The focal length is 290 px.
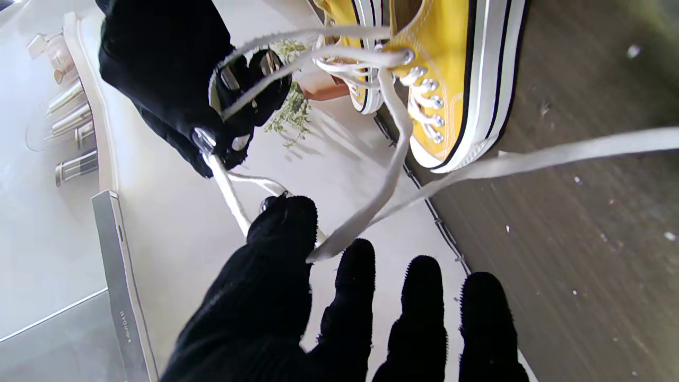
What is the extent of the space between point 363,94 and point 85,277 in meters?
0.575

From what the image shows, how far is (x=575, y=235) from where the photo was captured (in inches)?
7.84

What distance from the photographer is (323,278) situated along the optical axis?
0.479 metres

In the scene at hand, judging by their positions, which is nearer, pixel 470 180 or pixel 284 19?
pixel 470 180

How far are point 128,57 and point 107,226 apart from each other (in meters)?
0.481

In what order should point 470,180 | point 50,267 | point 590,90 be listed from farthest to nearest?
1. point 50,267
2. point 470,180
3. point 590,90

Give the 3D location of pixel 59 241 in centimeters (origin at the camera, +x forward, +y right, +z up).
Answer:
(53.0, -50.1, -6.5)

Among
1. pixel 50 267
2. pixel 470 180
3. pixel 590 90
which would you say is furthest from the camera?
pixel 50 267

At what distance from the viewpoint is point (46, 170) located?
0.562 meters

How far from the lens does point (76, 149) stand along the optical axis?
0.565 m

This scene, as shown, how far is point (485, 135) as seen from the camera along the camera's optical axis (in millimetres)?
210

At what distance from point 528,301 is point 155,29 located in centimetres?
40.3

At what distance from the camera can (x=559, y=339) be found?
11.13 inches

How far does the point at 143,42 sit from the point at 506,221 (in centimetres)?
32.3

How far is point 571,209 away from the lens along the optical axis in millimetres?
192

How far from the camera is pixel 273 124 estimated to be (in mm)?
563

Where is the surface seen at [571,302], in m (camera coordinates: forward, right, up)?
(0.237, 0.201, -0.080)

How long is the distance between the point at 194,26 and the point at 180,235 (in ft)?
1.375

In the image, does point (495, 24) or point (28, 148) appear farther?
point (28, 148)

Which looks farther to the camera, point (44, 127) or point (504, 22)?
point (44, 127)

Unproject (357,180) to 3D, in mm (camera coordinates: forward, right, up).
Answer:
(525, 52, 46)

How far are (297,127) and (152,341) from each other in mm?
447

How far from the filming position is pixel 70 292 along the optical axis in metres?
0.508
